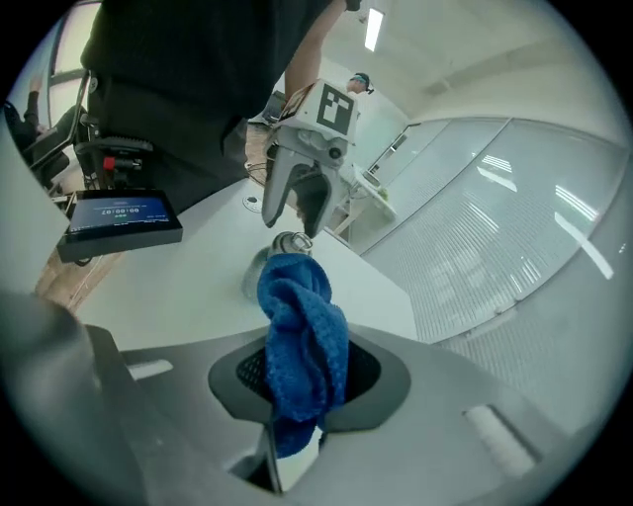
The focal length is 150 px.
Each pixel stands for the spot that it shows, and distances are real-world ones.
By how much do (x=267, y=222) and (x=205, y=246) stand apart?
5.86 inches

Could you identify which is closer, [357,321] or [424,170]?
[357,321]

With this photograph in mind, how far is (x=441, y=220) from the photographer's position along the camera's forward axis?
92.4cm

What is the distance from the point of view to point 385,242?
1421 millimetres

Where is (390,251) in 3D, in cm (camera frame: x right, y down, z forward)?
(68.7, 3.7, 128.9)

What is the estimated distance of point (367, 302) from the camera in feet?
1.302

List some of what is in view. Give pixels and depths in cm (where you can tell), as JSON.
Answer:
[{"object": "can", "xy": [288, 243], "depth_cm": 18.1}, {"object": "cloth", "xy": [303, 346]}]

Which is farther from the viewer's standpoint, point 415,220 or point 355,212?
point 355,212

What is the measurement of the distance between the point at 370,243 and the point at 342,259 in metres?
1.319

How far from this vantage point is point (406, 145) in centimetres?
213.4

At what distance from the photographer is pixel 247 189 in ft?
1.233

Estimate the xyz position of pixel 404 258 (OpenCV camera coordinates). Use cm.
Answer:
(71.1, 8.8, 109.6)

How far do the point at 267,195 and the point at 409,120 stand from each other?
4126 mm

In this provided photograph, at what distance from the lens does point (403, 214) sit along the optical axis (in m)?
1.387

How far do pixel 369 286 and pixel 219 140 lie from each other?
0.519 m

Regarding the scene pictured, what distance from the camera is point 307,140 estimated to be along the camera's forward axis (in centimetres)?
16.1

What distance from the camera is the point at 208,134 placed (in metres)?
0.168

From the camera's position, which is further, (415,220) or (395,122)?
(395,122)
